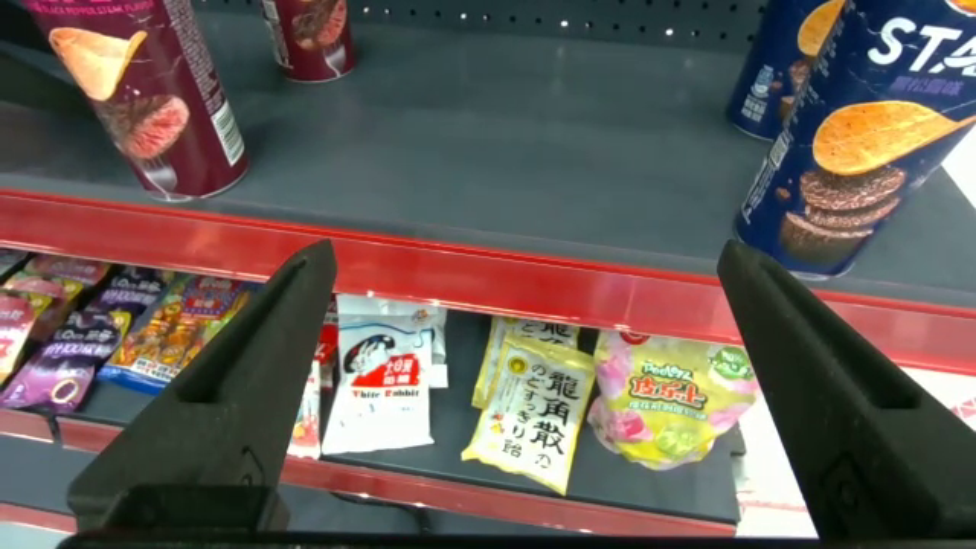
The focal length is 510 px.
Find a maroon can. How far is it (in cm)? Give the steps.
Pixel: (127, 43)
Opposite edges: (96, 114), (205, 45)
Span in the image = √((205 - 96)² + (114 - 45)²) = 129 px
Real span ≈ 6.6 cm
Depth = focal length × real span / span in the image = 510 × 6.6 / 129 = 26.1 cm
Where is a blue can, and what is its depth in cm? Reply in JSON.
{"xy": [882, 116], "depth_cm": 20.9}
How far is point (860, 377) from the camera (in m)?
0.086
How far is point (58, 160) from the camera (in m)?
0.344
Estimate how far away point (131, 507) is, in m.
0.062
